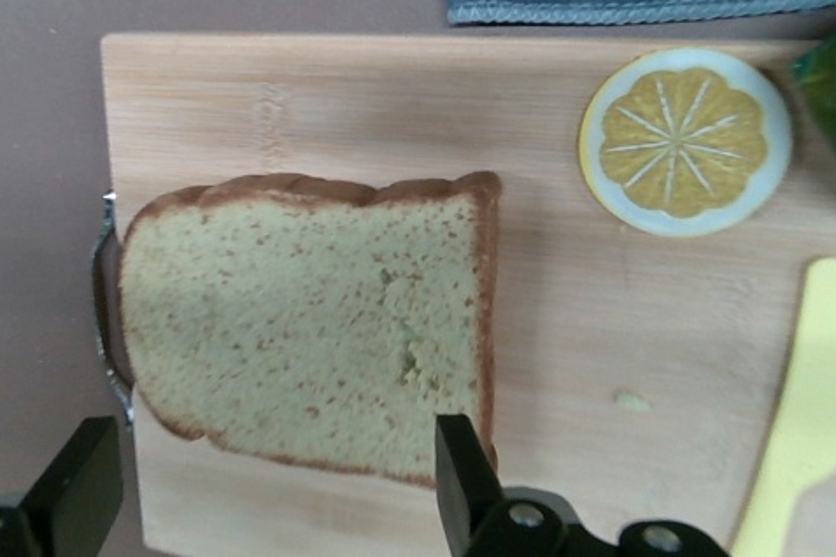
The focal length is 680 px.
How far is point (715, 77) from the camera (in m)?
0.198
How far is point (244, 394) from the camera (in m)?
0.259
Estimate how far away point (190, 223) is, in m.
0.246
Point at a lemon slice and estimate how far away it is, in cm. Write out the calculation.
Location: (687, 144)
Edges: (685, 48), (685, 235)
Apparent size = 235 − 48 = 187 px
Actual size ≈ 5.8 cm
Depth = focal length × actual size ÷ apparent size = 680 × 5.8 ÷ 187 = 21.1 cm
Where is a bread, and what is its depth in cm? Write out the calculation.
Location: (305, 317)
Edges: (121, 315), (489, 329)
Apparent size = √((489 − 121)² + (329 − 315)²) = 368 px
Actual size ≈ 13.9 cm
Depth = focal length × actual size ÷ apparent size = 680 × 13.9 ÷ 368 = 25.7 cm
